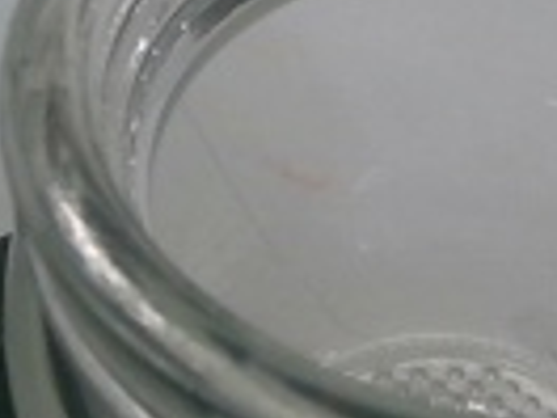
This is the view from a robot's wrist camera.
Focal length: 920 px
Point (18, 415) or point (440, 69), which one's closer?
Point (18, 415) is nearer the lens.
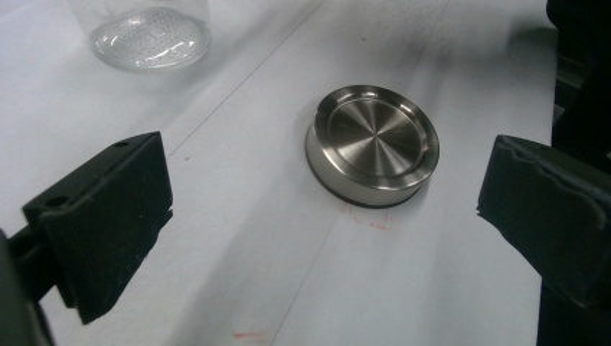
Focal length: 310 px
Point (87, 330) or point (100, 136), which one's closer?
Point (87, 330) is nearer the lens.
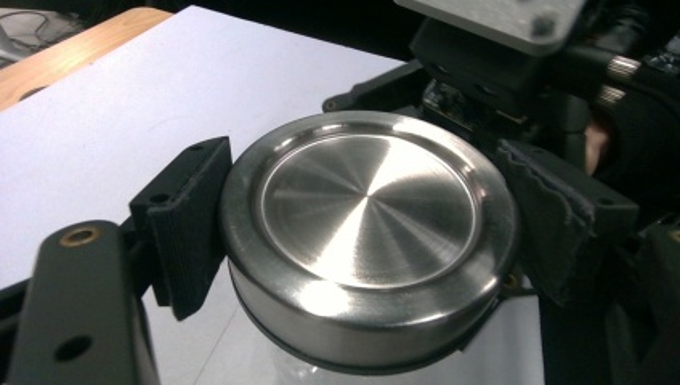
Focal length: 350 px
Point (489, 145) or point (71, 40), which one's closer?
Point (489, 145) is nearer the lens.
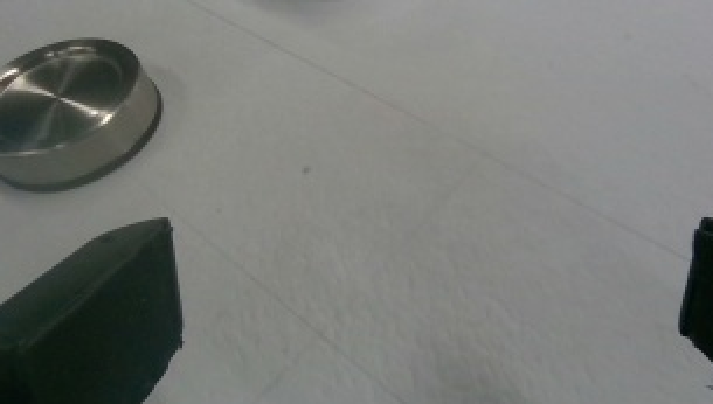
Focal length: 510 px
Point (244, 307) or point (111, 61), which one's closer?
Point (244, 307) is nearer the lens.
